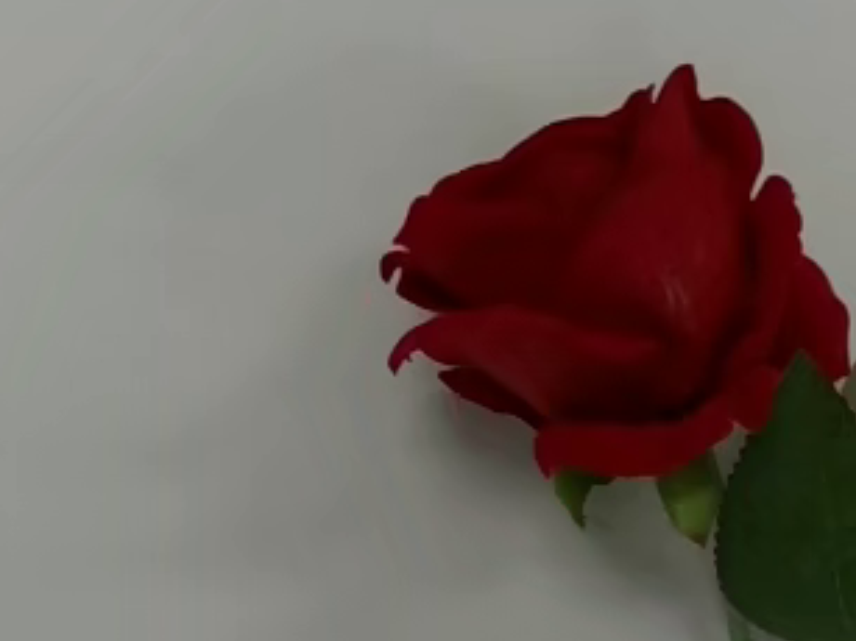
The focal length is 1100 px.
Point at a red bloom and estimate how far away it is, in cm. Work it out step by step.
Pixel: (634, 291)
Opposite edges: (524, 144), (684, 463)
Size in the image = sqrt((684 - 524)^2 + (463 - 144)^2) = 357 px
Real size ≈ 6.6 cm
Distance = focal length * real size / size in the image = 1100 * 6.6 / 357 = 20.3 cm
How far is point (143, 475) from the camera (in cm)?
23.2
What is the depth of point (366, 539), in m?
0.24
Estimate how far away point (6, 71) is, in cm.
24.2
